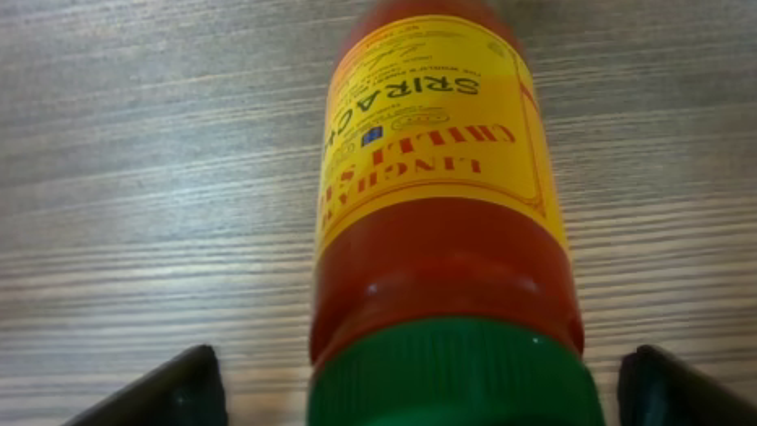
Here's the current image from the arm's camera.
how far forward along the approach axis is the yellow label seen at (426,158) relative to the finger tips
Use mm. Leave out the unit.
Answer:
17
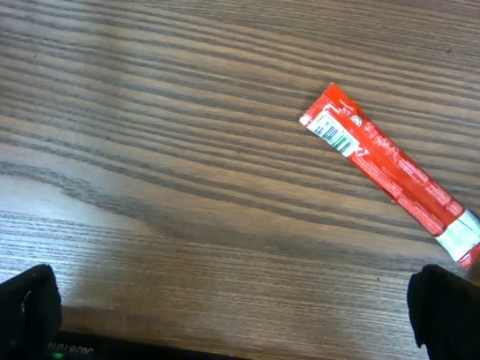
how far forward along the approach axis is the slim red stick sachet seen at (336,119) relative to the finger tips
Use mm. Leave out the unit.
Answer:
159
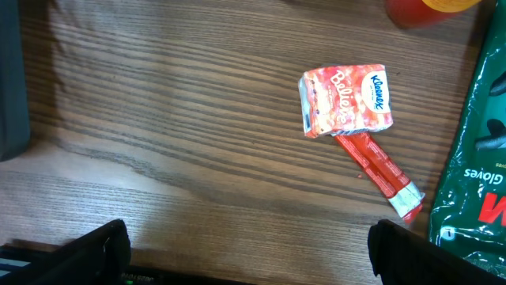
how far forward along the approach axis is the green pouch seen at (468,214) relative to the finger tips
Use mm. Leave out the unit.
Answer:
120
